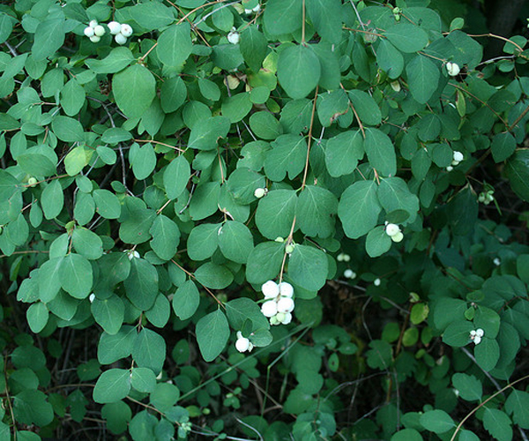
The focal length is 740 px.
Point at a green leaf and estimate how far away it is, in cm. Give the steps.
Pixel: (359, 208)
Edges: (353, 238), (365, 181)
Apparent span = √((365 - 353)² + (238 - 181)²) = 58 px
Physical span ≈ 4.2 cm
Depth = focal length · physical span / apparent span = 740 · 4.2 / 58 = 53.6 cm
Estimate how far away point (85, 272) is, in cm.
54.1
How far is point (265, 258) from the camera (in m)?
0.54
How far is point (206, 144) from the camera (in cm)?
56.6
